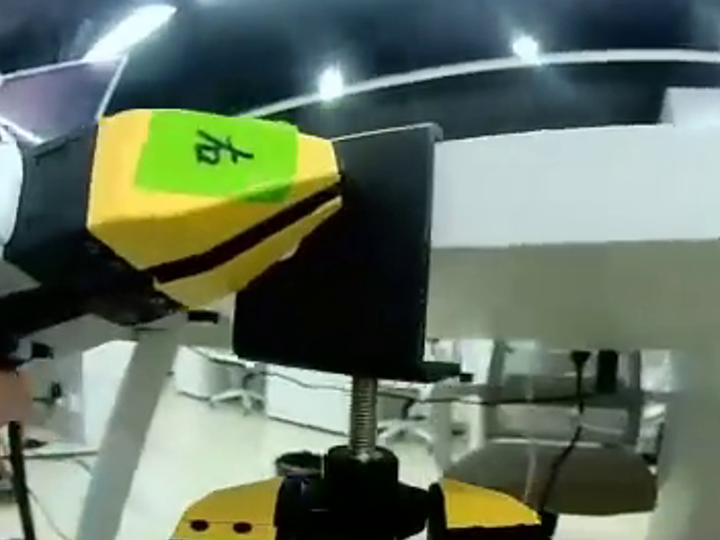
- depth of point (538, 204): 0.08 m
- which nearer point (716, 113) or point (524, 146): point (524, 146)
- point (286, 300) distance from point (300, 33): 3.40 m
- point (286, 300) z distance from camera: 0.10 m
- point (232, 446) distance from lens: 2.36 m
